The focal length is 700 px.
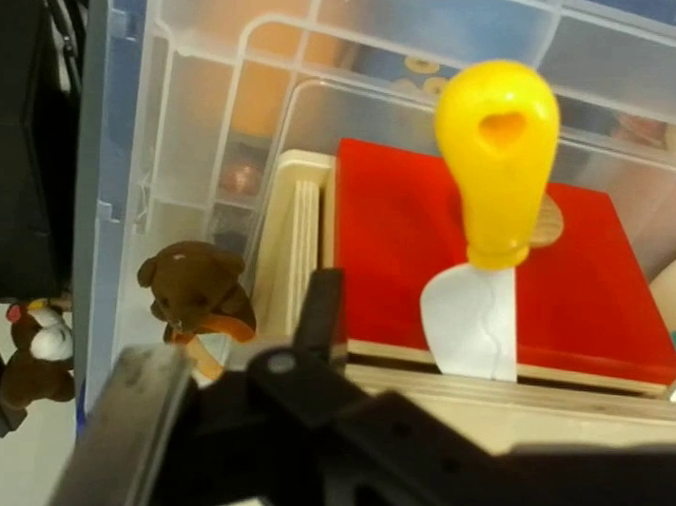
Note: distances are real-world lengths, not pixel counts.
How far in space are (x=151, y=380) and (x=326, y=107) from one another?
0.177 metres

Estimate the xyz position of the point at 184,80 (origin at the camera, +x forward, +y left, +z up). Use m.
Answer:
(0.259, 0.055, 0.063)

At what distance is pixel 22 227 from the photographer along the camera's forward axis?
1.362 feet

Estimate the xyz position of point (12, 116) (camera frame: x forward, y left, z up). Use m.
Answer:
(0.335, 0.148, 0.063)

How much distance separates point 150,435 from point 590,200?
0.686 ft

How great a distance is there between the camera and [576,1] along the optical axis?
0.773 feet

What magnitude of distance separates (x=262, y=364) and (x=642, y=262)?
266 millimetres

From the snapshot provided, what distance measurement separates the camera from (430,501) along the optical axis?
0.258 ft

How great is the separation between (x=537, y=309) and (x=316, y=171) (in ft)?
0.344

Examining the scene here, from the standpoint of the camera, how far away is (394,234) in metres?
0.224

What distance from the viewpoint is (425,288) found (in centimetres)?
20.7

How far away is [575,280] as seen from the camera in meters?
0.221

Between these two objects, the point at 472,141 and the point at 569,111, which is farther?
the point at 569,111

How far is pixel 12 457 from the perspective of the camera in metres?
1.100

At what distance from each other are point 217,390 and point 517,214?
83mm

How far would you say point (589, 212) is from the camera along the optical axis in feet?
0.828

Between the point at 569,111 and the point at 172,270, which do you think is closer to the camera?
the point at 569,111

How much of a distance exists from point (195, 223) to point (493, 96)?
0.635ft

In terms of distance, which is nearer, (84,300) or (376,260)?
(376,260)

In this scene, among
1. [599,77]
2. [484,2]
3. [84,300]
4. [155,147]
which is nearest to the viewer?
[484,2]

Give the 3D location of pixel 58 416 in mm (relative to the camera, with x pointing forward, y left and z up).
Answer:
(1129, 421, -248)

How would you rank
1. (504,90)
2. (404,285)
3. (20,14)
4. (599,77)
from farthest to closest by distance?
1. (20,14)
2. (599,77)
3. (404,285)
4. (504,90)

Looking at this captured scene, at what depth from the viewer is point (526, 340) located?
20.2cm
